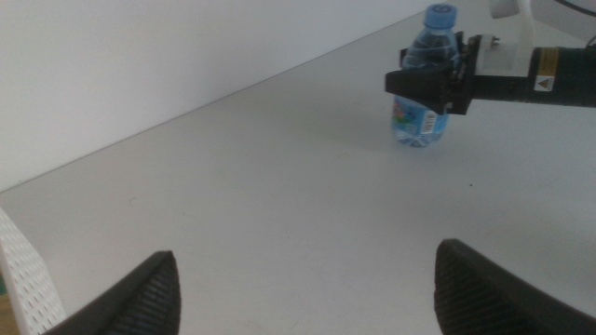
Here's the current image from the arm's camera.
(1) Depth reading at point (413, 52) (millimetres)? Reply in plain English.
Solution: Point (413, 52) is at a depth of 465 millimeters.
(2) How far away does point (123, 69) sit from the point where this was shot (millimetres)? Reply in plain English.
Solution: The camera sees point (123, 69) at a depth of 558 millimeters.
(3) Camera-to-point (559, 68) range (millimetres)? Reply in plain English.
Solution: The estimated depth of point (559, 68) from the camera is 396 millimeters.
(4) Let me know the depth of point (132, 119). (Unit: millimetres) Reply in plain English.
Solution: Point (132, 119) lies at roughly 608 millimeters from the camera.
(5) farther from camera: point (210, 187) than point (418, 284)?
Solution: Yes.
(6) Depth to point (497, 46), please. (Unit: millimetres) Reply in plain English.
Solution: The distance between the lens and point (497, 46) is 420 millimeters.
